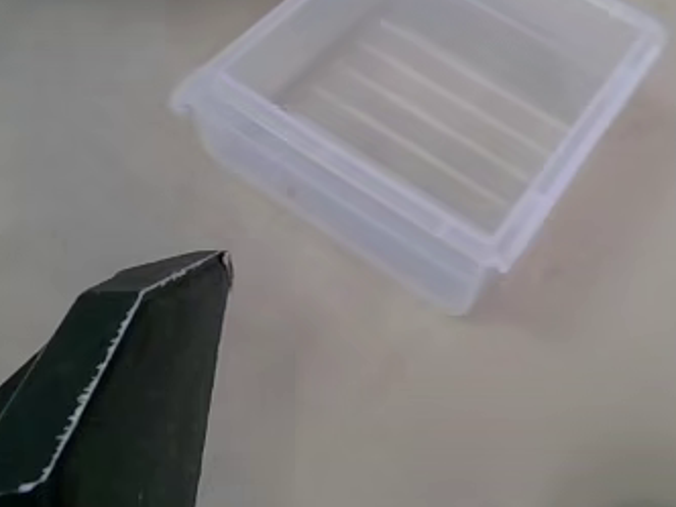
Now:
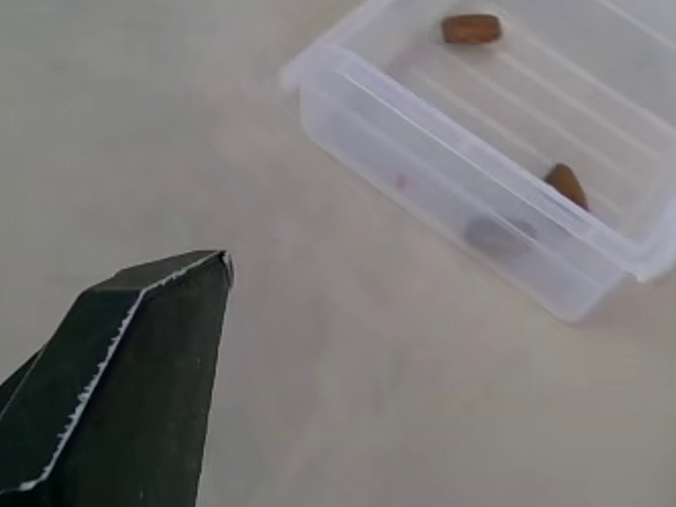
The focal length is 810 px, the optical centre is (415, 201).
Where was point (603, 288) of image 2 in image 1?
[474, 280]
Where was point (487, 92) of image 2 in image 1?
[381, 102]
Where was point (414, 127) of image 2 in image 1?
[283, 140]
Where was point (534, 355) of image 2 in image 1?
[419, 348]
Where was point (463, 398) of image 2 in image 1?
[348, 392]
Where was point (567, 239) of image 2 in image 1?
[429, 236]
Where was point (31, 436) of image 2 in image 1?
on the gripper
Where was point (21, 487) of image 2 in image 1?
on the gripper
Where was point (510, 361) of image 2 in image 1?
[395, 355]
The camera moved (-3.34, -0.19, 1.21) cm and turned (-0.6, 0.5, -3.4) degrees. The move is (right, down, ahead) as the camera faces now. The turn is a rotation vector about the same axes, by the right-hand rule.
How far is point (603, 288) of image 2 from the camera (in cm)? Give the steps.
Match in image 1: (474, 280)
Lens distortion: small
Without the rotation = (474, 280) rotated by (0.6, -0.5, 3.4) degrees = (462, 275)
Shift in x = 462 - 603 = -141 px
Pixels from centre = 462 - 415 = 47 px
Depth = (focal length * move right - pixels from centre * move ahead) / shift = (810 * (-3.34) - 47 * 1.21) / (-141) = (-2705.4 - 56.87) / (-141) = -2762.27 / (-141) = 19.6 cm
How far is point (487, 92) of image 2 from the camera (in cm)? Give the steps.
Match in image 1: (381, 102)
Lens distortion: small
Without the rotation = (381, 102) rotated by (0.6, -0.5, 3.4) degrees = (380, 91)
Shift in x = 380 - 487 = -107 px
Pixels from centre = 380 - 415 = -35 px
Depth = (focal length * move right - pixels from centre * move ahead) / shift = (810 * (-3.34) - (-35) * 1.21) / (-107) = (-2705.4 - (-42.35)) / (-107) = -2663.05 / (-107) = 24.9 cm
